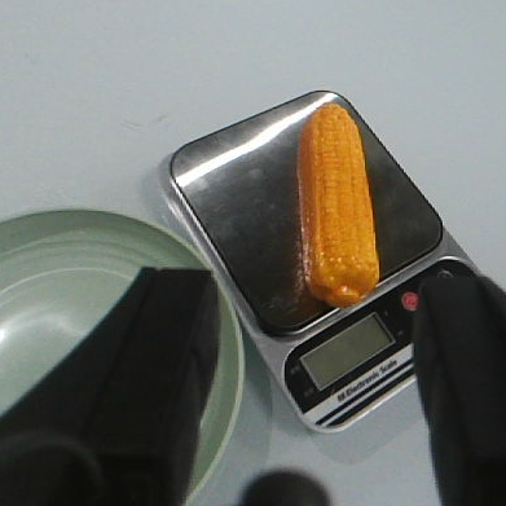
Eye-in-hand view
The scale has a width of 0.139 metres.
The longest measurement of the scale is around 0.196 metres.
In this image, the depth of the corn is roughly 0.361 metres.
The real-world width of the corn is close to 0.042 metres.
